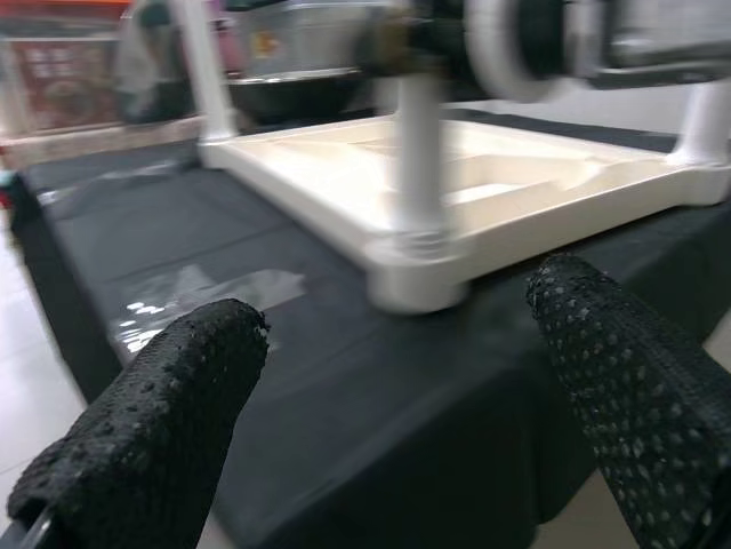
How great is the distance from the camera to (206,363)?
0.074 metres

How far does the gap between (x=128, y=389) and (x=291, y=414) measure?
0.146 m

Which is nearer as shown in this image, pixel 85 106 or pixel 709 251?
pixel 709 251

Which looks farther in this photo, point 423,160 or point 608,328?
point 423,160

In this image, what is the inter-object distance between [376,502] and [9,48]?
1.206m

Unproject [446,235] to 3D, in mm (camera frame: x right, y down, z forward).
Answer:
(41, -19, 262)

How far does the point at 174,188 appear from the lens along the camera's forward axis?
0.558 meters

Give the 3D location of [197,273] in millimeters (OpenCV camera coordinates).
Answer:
(-130, 4, 341)

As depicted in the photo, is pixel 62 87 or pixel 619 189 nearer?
pixel 619 189

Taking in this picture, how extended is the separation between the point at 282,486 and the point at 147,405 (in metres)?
0.125

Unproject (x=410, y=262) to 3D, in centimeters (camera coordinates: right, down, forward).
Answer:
(2.1, -0.3, 26.1)

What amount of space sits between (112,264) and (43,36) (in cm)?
92.2

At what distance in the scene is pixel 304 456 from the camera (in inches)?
7.14

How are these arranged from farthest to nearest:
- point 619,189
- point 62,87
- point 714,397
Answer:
point 62,87 → point 619,189 → point 714,397

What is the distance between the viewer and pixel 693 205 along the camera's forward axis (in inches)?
16.61

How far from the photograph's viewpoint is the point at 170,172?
2.061 feet

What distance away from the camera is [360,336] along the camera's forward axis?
256 millimetres

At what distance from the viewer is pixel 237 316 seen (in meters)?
0.090

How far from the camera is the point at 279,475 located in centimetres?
17.3

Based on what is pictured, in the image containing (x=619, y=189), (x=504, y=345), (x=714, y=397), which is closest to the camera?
(x=714, y=397)

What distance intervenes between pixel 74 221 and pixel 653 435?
1.757ft

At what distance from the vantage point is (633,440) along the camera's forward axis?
6.8cm

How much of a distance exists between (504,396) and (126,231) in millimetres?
377
